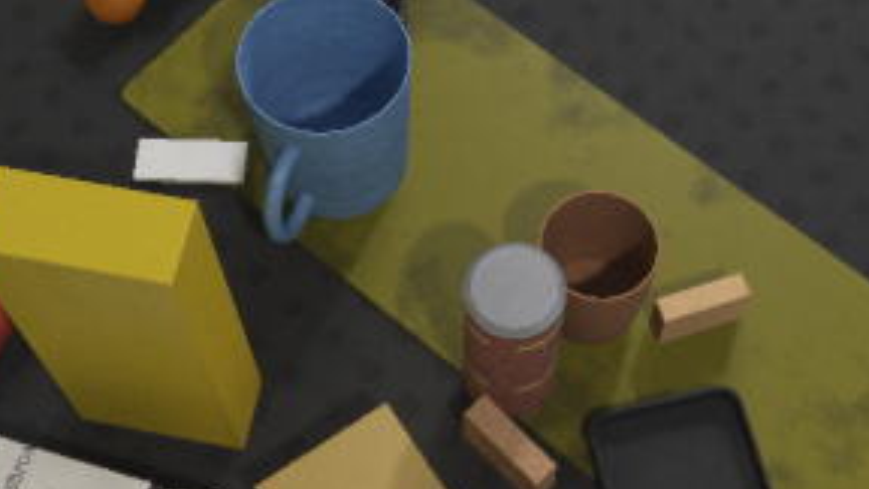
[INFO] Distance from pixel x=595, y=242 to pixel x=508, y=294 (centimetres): 14.8 cm
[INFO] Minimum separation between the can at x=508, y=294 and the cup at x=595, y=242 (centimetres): 0.7 cm
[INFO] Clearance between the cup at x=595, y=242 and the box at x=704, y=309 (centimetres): 0.5 cm
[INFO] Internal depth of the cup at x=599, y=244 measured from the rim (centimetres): 8.0 cm
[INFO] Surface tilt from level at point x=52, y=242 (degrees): 0 degrees
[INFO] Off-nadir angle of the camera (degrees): 24 degrees
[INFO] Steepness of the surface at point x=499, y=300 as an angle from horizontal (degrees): 0 degrees
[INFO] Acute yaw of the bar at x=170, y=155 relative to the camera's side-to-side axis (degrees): 2 degrees
